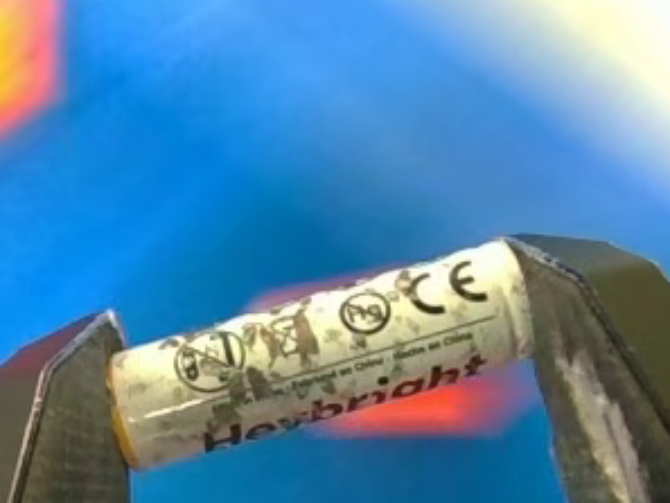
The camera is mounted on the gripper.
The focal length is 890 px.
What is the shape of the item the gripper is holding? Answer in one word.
Cylindrical
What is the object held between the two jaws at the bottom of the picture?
A worn white battery
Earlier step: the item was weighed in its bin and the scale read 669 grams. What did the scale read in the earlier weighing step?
669 grams
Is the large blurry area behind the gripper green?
No, it is mostly blue.
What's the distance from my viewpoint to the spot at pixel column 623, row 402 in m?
Depth: 0.073m.
